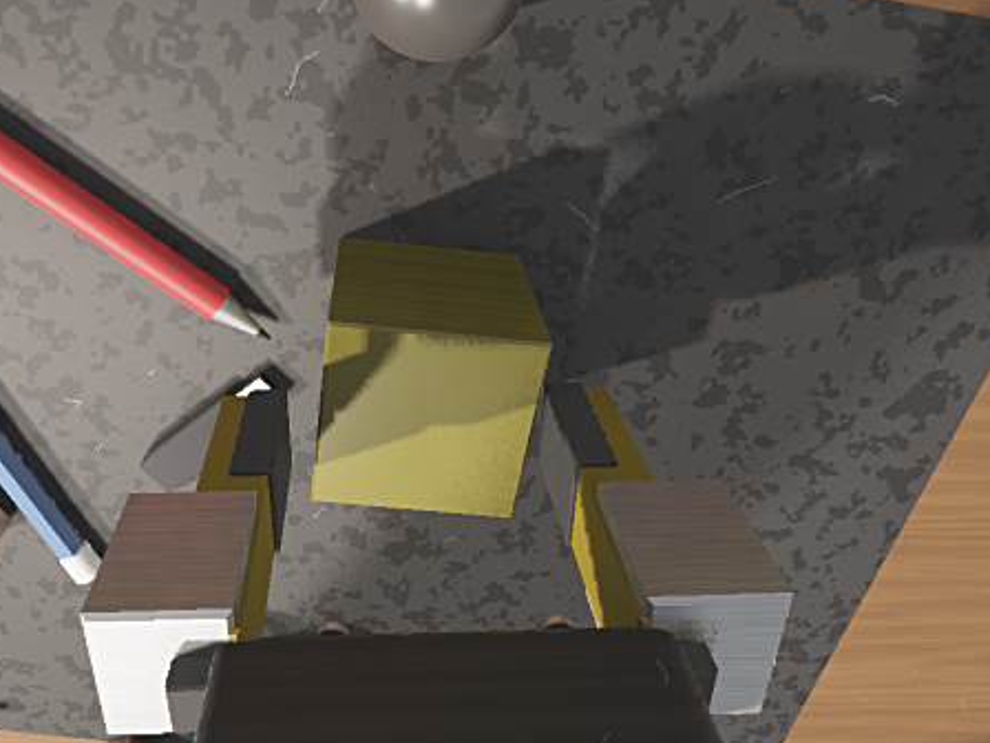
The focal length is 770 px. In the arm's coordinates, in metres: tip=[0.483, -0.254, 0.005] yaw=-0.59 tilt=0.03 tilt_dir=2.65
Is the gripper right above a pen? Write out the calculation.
Pen: at (3, 158)
Going straight down, the gripper lands at: (410, 331)
Gap right in the image ~ -0.106 m
Gap up in the image ~ 0.058 m
Image right, in the arm's axes = (cos(yaw), sin(yaw)) = (cos(-0.59), sin(-0.59)) = (0.831, -0.556)
Image up, in the arm's axes = (-sin(yaw), cos(yaw)) = (0.556, 0.831)
Move = gap right * image right + gap up * image up = -0.106 * (0.831, -0.556) + 0.058 * (0.556, 0.831) = (-0.056, 0.107) m
Target = tip + move = (0.483, -0.254) + (-0.056, 0.107) = (0.427, -0.147) m
Distance to move = sqrt((-0.056)**2 + 0.107**2) = 0.121 m
Lined up (within 0.02 m)? 0.121 >= 0.02, so no
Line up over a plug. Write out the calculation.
Plug: at (191, 441)
Going straight down, the gripper lands at: (410, 331)
Gap right in the image ~ -0.067 m
Gap up in the image ~ -0.034 m
Image right, in the arm's axes = (cos(yaw), sin(yaw)) = (cos(-0.59), sin(-0.59)) = (0.831, -0.556)
Image up, in the arm's axes = (-sin(yaw), cos(yaw)) = (0.556, 0.831)
Move = gap right * image right + gap up * image up = -0.067 * (0.831, -0.556) + (-0.034) * (0.556, 0.831) = (-0.075, 0.009) m
Target = tip + move = (0.483, -0.254) + (-0.075, 0.009) = (0.408, -0.245) m
Distance to move = sqrt((-0.075)**2 + 0.009**2) = 0.076 m
Lined up already (within 0.02 m)? 0.076 >= 0.02, so no
